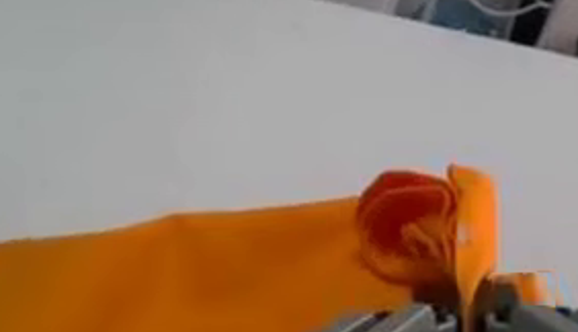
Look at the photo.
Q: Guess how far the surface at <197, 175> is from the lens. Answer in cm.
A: Somewhere near 39.7 centimeters.
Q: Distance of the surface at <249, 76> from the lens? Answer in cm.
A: Roughly 48.8 centimeters from the viewpoint.
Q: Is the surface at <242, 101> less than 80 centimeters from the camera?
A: Yes.
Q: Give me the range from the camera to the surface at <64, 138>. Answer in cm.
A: It's 40.0 centimeters away.
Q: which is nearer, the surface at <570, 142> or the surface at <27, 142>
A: The surface at <27, 142> is nearer the lens.
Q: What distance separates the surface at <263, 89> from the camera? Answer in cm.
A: Somewhere near 47.9 centimeters.
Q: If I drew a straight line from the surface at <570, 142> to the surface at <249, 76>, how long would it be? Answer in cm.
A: About 25.9 centimeters.
